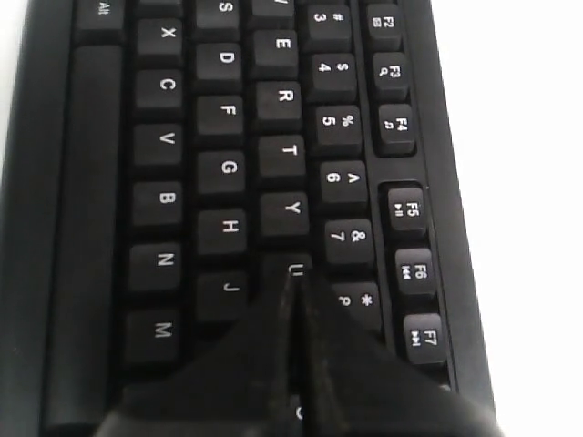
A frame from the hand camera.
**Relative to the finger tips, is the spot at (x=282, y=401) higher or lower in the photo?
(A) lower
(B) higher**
A

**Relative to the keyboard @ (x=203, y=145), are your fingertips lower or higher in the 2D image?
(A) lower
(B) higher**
A

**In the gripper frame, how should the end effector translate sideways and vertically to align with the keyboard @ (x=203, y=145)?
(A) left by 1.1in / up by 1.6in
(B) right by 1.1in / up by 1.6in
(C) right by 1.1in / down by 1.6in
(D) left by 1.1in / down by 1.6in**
A

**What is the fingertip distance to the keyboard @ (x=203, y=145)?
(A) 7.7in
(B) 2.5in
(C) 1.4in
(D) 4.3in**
B

